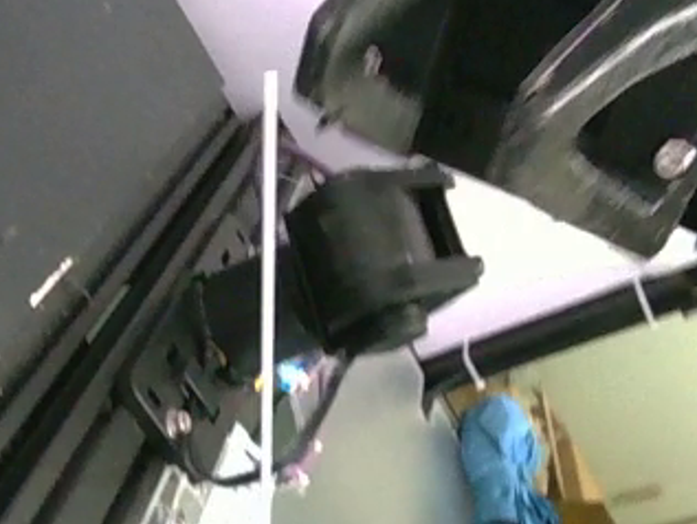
**Of the spot at pixel [473, 126] and the spot at pixel [673, 359], which is a longer way from the camera?**
the spot at pixel [673, 359]

**how far between the spot at pixel [78, 419] and the spot at pixel [673, 359]
A rough figure will do. Spell it out.**
three hundred thirty-eight centimetres

**Work out how far the spot at pixel [689, 439] is from the camera's viewpoint. A rough figure will do. Spell it out.**
three hundred fifty-two centimetres

**Range to the spot at pixel [662, 406]? A rough figure will do. Spell it out.**
three hundred fifty-one centimetres

**Please tell me the depth of the spot at pixel [394, 150] as seen from the camera. A rough figure will do. Spell it out.**
nineteen centimetres

**Is the spot at pixel [102, 84] set back farther from the camera than the spot at pixel [78, 419]? (yes/no)**
yes

**If I drew a straight line from the spot at pixel [102, 84] to the spot at pixel [662, 406], how long would it be? A rough figure will do. Spell it out.**
three hundred thirty-eight centimetres

